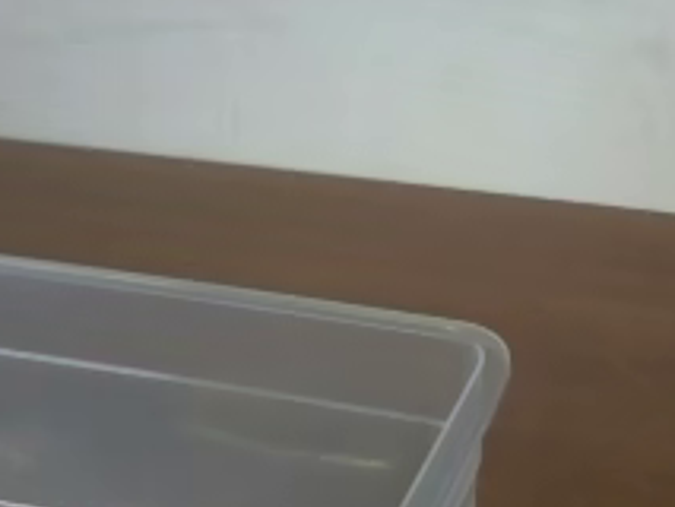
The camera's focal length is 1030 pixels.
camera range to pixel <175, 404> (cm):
36
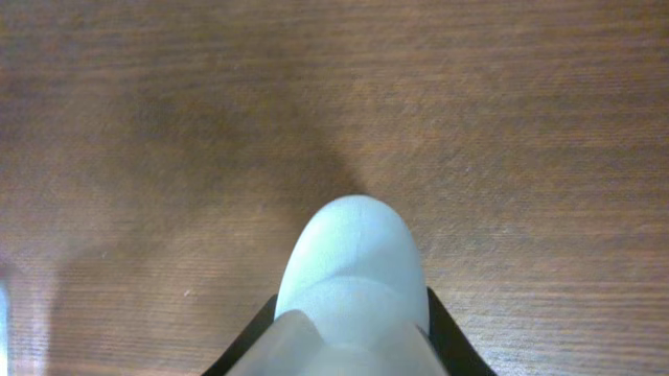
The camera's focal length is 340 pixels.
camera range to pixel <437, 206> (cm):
16
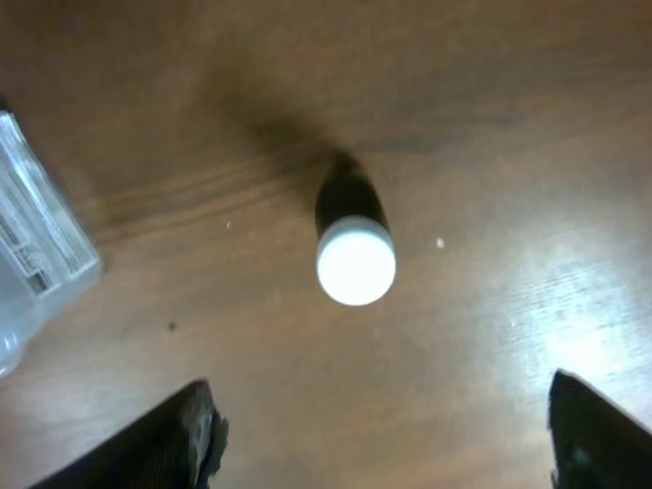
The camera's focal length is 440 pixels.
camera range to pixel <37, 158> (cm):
27
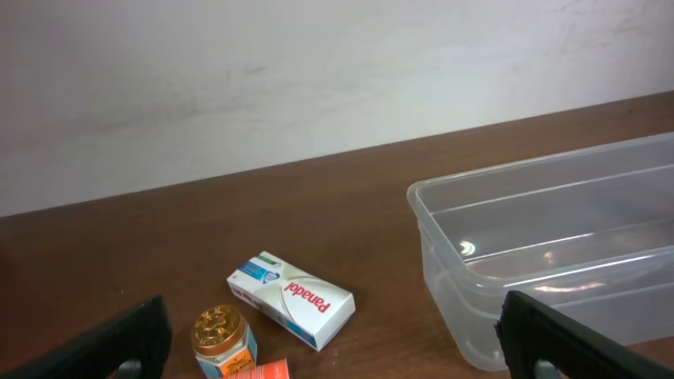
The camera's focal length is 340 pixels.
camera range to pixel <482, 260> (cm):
34
